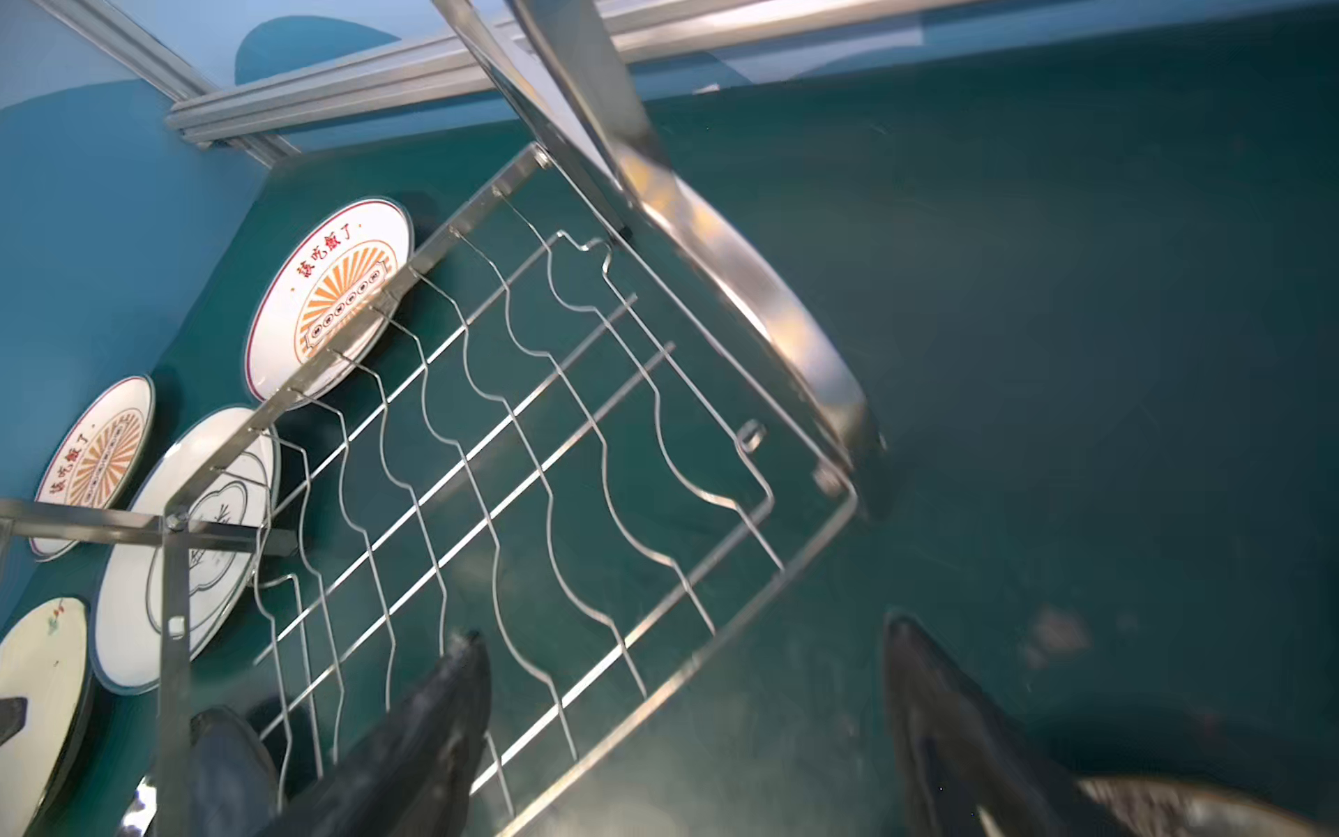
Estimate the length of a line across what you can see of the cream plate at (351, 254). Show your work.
Actual span ≈ 19.4 cm
Opposite edges: (245, 361), (398, 207)
Span in the image = √((398 − 245)² + (361 − 207)²) = 217 px
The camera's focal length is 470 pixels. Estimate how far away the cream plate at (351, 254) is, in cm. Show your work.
Depth = focal length × actual span / span in the image = 470 × 19.4 / 217 = 42.0 cm
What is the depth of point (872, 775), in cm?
18.1
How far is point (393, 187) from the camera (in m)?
0.48
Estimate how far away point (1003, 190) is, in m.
0.24
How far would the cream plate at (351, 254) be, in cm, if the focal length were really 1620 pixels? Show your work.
Depth = focal length × actual span / span in the image = 1620 × 19.4 / 217 = 144.8 cm
